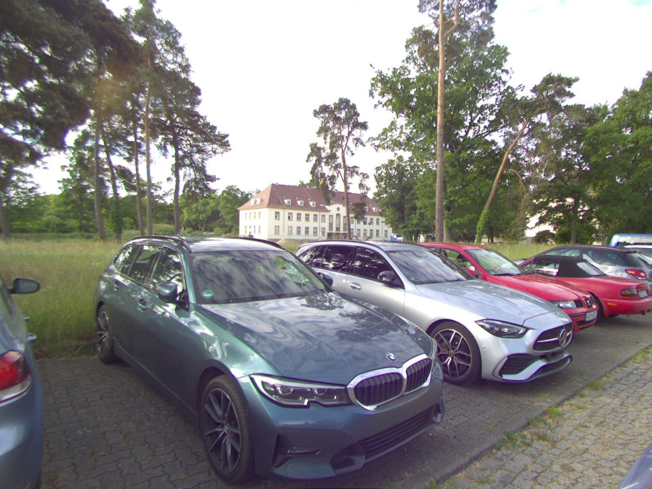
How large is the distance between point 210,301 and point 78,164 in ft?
161

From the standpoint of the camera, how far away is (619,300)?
282 inches

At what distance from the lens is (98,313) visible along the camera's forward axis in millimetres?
5591

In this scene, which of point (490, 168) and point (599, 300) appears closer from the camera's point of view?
point (599, 300)

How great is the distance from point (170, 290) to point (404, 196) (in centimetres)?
7653

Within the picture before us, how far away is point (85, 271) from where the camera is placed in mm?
5427

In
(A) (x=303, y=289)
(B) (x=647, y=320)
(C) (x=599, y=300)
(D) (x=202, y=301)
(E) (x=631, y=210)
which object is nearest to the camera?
(A) (x=303, y=289)

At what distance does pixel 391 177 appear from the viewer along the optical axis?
74983 millimetres

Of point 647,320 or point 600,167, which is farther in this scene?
point 600,167

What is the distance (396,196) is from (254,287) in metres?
72.7

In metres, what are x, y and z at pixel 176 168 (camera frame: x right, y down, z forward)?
(-15.58, -7.65, 42.73)

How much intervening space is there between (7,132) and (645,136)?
6832cm

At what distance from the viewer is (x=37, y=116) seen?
6.65 m

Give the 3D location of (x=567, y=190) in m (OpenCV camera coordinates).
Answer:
(29.90, -6.47, 48.98)

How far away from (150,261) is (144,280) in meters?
0.19

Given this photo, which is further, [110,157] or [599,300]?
[110,157]

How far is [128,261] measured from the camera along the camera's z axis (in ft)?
15.4

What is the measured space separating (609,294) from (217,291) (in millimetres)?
6866

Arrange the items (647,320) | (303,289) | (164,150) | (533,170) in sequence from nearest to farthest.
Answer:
(303,289), (647,320), (164,150), (533,170)

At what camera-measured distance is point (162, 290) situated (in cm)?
336

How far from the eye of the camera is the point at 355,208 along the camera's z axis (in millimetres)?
59373

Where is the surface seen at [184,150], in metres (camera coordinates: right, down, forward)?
(-15.99, -10.28, 46.30)

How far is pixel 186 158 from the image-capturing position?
46714 millimetres
